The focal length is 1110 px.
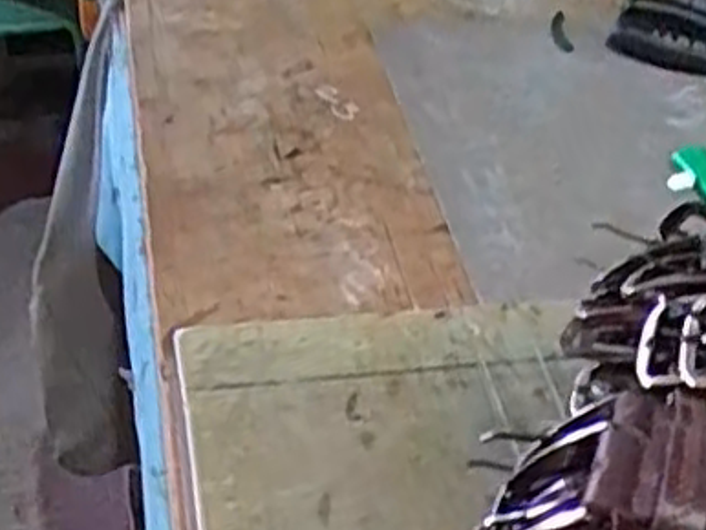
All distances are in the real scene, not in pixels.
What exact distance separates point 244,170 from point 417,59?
5.55 inches

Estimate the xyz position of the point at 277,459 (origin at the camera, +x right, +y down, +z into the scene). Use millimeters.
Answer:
(-29, 73, 416)

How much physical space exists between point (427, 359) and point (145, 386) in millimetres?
134

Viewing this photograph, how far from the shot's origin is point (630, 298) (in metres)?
0.450

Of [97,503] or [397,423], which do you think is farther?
[97,503]

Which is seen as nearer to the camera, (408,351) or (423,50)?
(408,351)

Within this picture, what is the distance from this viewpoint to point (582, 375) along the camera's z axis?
45.8 centimetres

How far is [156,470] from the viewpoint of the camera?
1.505ft

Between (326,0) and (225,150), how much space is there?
0.175m

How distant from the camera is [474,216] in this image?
0.578 metres

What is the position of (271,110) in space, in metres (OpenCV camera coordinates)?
(-0.046, -0.088, 0.629)

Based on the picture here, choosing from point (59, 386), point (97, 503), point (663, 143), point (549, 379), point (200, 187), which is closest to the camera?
point (549, 379)

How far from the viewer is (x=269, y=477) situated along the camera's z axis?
0.409 m

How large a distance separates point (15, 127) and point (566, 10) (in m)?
1.631

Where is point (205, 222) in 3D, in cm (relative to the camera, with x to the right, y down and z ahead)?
(-7.5, -2.2, 56.1)

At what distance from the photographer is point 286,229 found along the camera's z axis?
558 millimetres

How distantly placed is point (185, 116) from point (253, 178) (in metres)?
0.076

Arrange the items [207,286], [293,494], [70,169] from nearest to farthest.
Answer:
1. [293,494]
2. [207,286]
3. [70,169]

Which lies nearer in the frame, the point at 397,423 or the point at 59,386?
the point at 397,423

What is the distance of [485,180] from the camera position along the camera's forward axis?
1.998 ft

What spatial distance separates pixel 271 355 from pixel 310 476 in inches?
2.54

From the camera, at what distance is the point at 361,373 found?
45.3cm

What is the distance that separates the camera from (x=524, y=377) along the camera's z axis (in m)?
0.462
